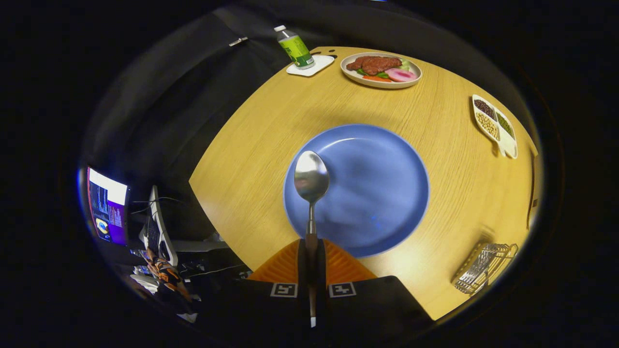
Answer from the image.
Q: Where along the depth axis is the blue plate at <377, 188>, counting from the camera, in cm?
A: 21.1 centimetres
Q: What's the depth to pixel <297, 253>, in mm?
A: 111 millimetres
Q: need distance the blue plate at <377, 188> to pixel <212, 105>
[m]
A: 0.831 metres
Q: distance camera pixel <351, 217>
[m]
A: 0.211 metres
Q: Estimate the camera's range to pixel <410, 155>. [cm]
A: 19.5 centimetres
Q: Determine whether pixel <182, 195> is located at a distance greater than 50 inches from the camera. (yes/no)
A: no
